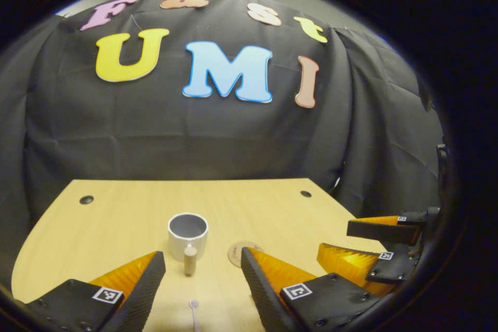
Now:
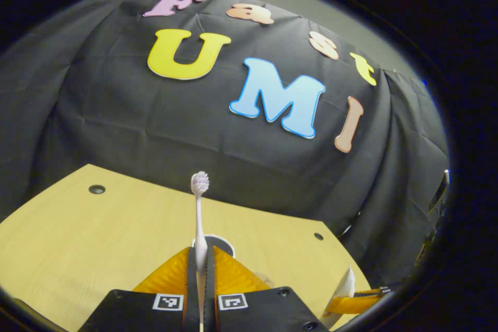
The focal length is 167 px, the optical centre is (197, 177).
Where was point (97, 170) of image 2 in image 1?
[82, 183]
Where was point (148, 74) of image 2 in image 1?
[100, 83]
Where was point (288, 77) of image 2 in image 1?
[232, 52]
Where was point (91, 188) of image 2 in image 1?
[81, 200]
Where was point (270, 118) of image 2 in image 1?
[224, 93]
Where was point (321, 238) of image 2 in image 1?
[309, 194]
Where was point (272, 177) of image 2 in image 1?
[243, 148]
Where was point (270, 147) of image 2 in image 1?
[232, 120]
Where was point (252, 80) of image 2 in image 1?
[197, 62]
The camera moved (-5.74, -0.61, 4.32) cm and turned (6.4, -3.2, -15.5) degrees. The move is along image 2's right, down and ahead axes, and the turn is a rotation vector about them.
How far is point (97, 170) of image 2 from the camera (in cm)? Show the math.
Match in image 1: (82, 183)
Lens distortion: too large to triangulate
Estimated depth ≈ 63.2 cm
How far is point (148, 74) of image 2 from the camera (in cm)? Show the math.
Match in image 1: (100, 83)
Lens distortion: too large to triangulate
Estimated depth ≈ 52.0 cm
